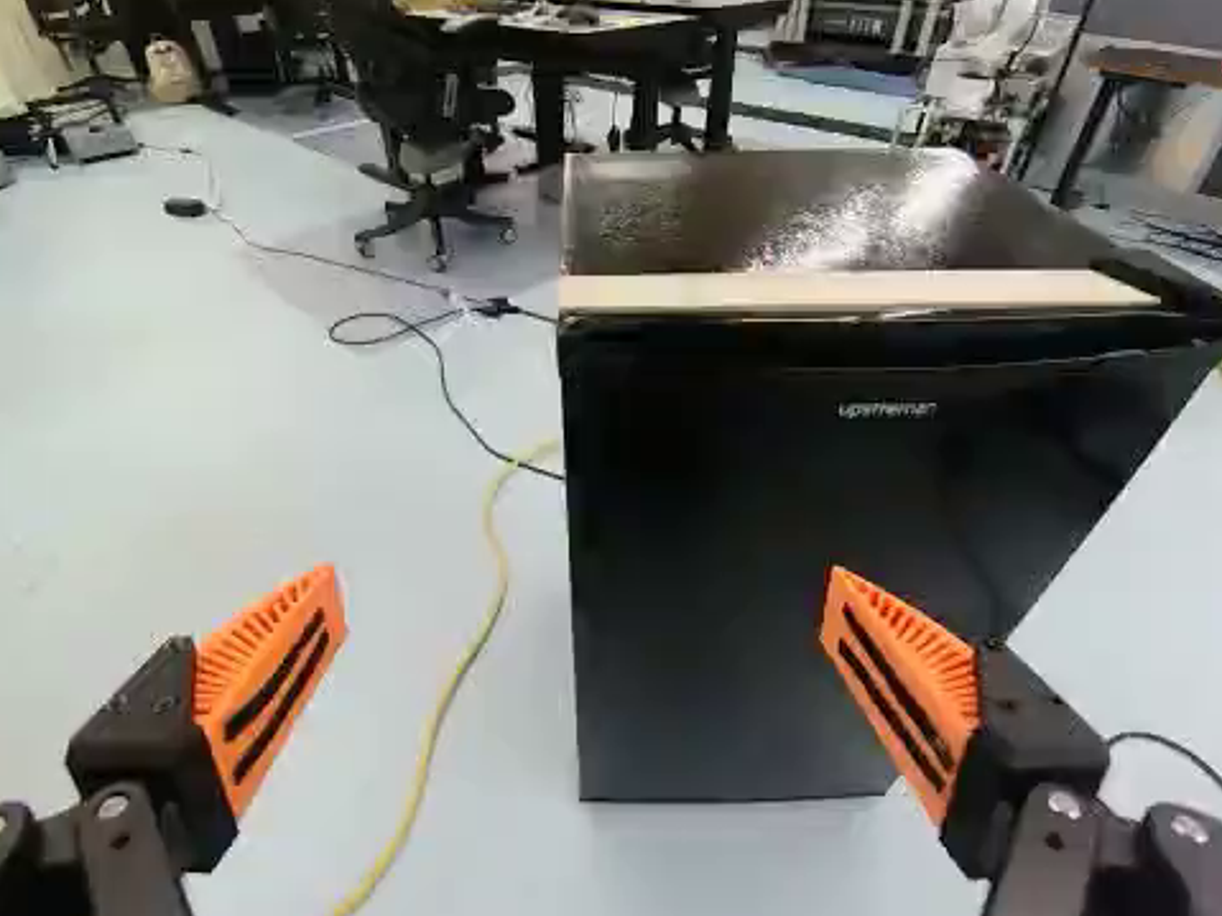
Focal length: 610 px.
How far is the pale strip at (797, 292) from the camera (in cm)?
44.4
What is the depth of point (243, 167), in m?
3.442
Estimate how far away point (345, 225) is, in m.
2.722
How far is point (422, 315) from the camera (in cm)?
206.9
